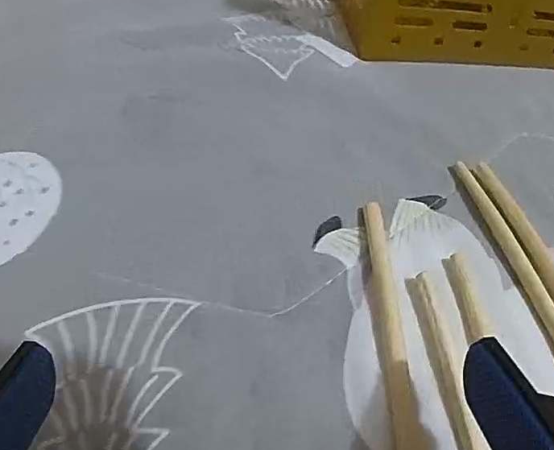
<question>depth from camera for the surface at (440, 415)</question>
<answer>128 millimeters.</answer>
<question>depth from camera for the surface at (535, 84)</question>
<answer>226 millimeters.</answer>
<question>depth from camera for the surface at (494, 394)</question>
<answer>95 millimeters.</answer>
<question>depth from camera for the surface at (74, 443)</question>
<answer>118 millimeters.</answer>
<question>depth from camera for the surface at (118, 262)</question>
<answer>155 millimeters.</answer>
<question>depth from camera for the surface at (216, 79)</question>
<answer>212 millimeters.</answer>
